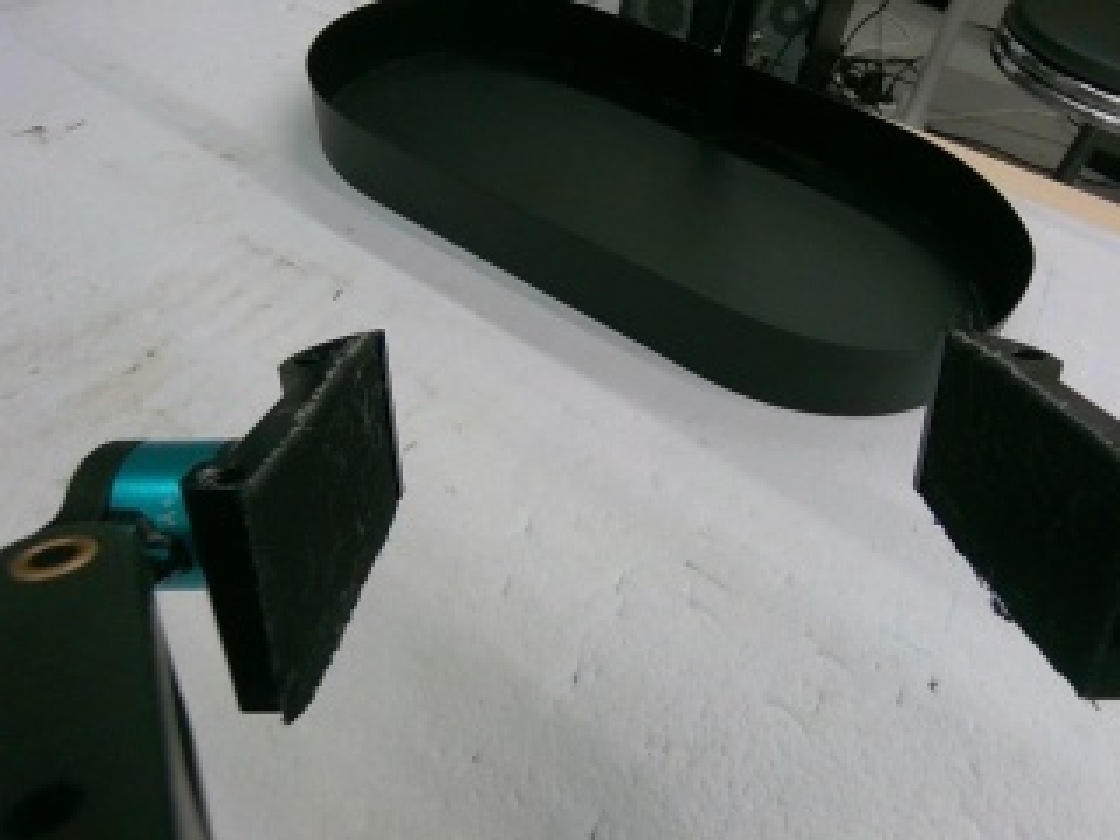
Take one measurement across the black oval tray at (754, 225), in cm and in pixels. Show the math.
Actual size ≈ 28.8 cm
Opposite edges: (309, 55), (991, 328)
Apparent size = √((991 − 309)² + (328 − 55)²) = 735 px
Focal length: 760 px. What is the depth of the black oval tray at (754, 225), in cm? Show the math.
Distance from the camera = focal length × actual size / apparent size = 760 × 28.8 / 735 = 29.8 cm
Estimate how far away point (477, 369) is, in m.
0.238
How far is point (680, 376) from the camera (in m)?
0.246
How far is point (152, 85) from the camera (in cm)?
33.1
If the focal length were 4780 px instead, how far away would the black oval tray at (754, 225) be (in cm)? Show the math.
Distance from the camera = focal length × actual size / apparent size = 4780 × 28.8 / 735 = 187.3 cm
